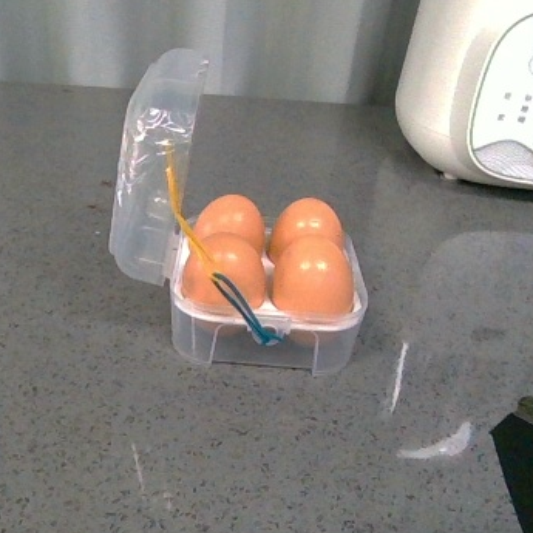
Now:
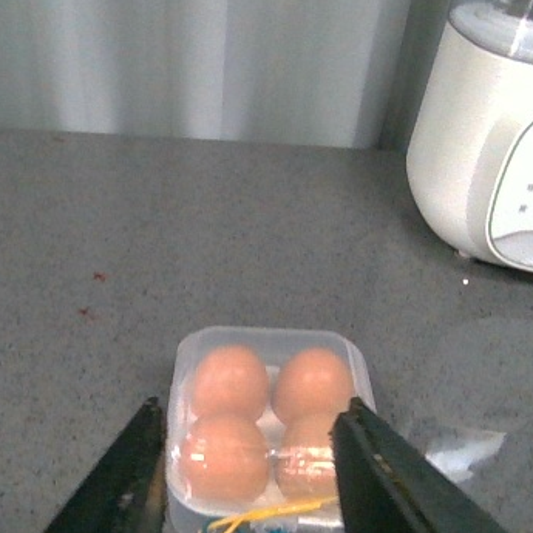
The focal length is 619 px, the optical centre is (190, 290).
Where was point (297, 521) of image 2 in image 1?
[290, 324]
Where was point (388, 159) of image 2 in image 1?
[379, 112]
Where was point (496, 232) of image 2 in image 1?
[477, 142]
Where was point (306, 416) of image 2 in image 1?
[300, 241]
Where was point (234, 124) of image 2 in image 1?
[233, 82]
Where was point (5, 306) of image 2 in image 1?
[18, 202]
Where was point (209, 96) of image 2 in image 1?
[210, 49]
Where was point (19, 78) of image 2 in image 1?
[31, 29]
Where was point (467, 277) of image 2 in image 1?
[452, 193]
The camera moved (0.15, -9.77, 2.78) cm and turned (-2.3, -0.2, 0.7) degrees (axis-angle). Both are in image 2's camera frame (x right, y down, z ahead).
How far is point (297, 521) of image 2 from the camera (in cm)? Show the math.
In image 1: (290, 324)
Lens distortion: small
With the camera's turn undone = (290, 324) rotated by (2.3, 0.2, -0.7) degrees = (292, 298)
Parallax in y = 298 - 521 = -223 px
Pixels from centre = 298 - 290 = 8 px
Depth = (focal length * move down - pixels from centre * move ahead) / parallax = (619 * (-9.77) - 8 * 2.78) / (-223) = (-6047.63 - 22.24) / (-223) = -6069.87 / (-223) = 27.2 cm
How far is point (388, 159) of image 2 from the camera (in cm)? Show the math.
In image 1: (379, 112)
Lens distortion: small
With the camera's turn undone = (379, 112) rotated by (2.3, 0.2, -0.7) degrees = (381, 82)
Parallax in y = 82 - 159 = -77 px
Pixels from centre = 82 - 290 = -208 px
Depth = (focal length * move down - pixels from centre * move ahead) / parallax = (619 * (-9.77) - (-208) * 2.78) / (-77) = (-6047.63 - (-578.24)) / (-77) = -5469.39 / (-77) = 71.0 cm
